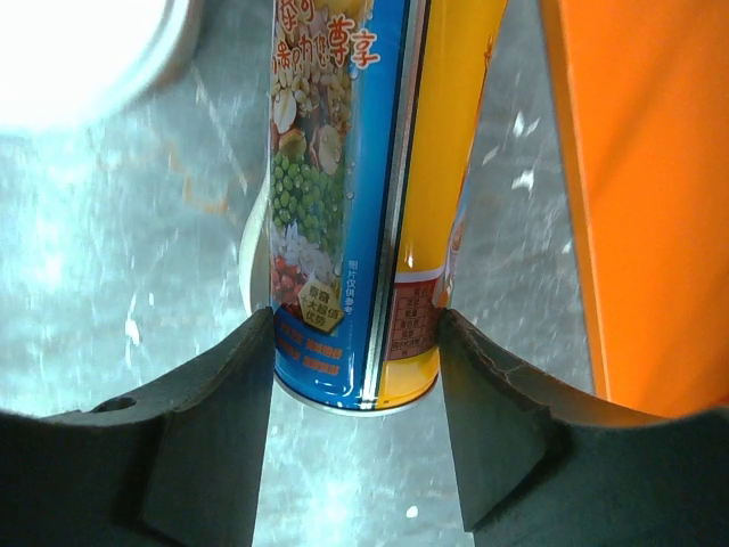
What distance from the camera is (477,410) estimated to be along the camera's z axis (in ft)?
0.328

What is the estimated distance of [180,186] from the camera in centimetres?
16.1

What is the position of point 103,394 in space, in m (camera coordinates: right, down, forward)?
(-0.110, 0.050, 0.185)

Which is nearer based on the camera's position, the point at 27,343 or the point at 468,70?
the point at 468,70

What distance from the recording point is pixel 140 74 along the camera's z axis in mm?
145

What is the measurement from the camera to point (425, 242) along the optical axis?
0.393 ft

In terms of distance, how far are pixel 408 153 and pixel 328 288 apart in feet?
0.137

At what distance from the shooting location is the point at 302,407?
21.5 cm

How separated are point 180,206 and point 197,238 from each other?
1.4 cm

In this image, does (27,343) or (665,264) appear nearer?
(27,343)

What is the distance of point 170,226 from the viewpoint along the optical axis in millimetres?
166

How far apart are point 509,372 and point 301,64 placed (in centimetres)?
8.9

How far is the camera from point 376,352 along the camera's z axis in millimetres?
127

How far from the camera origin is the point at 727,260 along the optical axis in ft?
0.781

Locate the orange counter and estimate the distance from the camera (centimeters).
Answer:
[638,205], 20.7 centimeters

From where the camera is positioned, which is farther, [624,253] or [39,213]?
[624,253]

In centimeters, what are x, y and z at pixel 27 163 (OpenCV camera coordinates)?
(-11.2, -3.7, 14.6)

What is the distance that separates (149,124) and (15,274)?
7.3 centimetres

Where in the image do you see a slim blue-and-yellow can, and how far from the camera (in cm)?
[354,205], 11.4 cm
